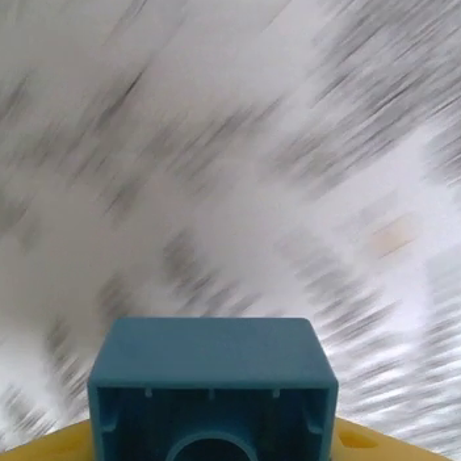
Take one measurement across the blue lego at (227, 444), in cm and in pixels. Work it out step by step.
Actual span ~ 3.1 cm
Edge pixels: (95, 444), (330, 444)
Apparent span = 330 - 95 = 235 px
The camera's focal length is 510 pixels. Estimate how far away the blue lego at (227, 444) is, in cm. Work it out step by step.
Distance from the camera = focal length * actual span / apparent span = 510 * 3.1 / 235 = 6.7 cm
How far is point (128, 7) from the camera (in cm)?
11.6
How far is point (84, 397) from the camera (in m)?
0.13
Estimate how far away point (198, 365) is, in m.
0.07
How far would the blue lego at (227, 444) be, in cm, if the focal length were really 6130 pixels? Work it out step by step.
Distance from the camera = focal length * actual span / apparent span = 6130 * 3.1 / 235 = 80.9 cm
